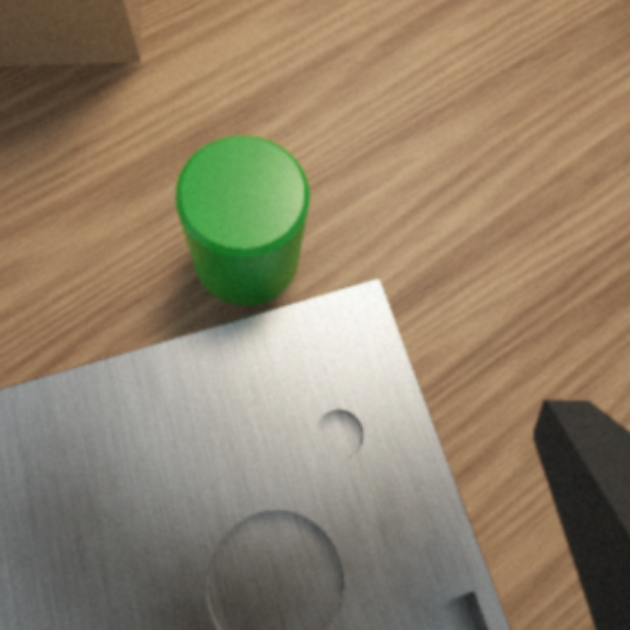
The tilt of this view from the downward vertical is 16°.
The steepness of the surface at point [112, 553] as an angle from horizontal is 0°.
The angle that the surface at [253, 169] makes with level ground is 0°.
